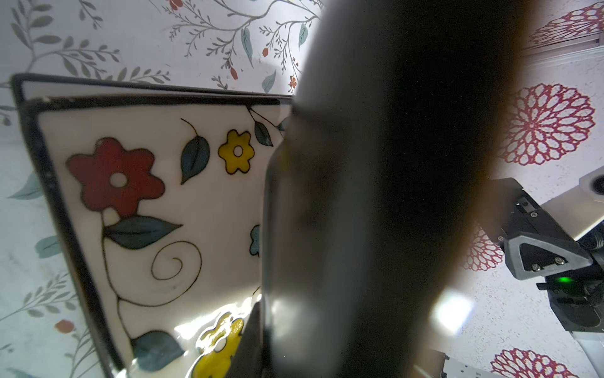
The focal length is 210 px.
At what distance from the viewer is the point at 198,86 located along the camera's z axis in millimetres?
180

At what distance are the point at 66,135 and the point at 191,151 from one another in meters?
0.055

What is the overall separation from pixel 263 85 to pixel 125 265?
0.194 meters

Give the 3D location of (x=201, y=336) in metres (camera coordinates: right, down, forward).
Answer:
(-0.058, 0.098, 0.149)

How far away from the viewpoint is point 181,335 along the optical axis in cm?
13.8

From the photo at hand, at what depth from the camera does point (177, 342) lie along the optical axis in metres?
0.136

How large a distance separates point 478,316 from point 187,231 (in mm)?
1032

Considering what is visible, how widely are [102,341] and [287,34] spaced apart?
0.976 ft

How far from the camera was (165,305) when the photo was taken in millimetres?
129

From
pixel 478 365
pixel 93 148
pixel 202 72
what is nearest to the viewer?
pixel 93 148

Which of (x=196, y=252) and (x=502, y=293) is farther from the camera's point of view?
(x=502, y=293)

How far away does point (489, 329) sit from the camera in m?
0.717

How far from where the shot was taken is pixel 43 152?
0.087 metres

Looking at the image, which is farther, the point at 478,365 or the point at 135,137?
the point at 478,365

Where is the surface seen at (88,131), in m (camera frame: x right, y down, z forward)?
(-0.090, -0.024, 0.097)

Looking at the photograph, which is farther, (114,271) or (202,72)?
(202,72)

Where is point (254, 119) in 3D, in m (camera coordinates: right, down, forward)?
(-0.023, -0.050, 0.169)

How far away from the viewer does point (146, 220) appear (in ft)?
0.388

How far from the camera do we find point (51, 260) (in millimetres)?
126

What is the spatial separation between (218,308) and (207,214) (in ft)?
0.224

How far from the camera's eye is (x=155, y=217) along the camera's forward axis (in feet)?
0.398

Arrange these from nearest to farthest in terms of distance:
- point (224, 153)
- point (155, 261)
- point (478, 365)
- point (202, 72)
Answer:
point (155, 261)
point (224, 153)
point (202, 72)
point (478, 365)

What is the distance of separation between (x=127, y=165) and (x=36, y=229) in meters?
0.070
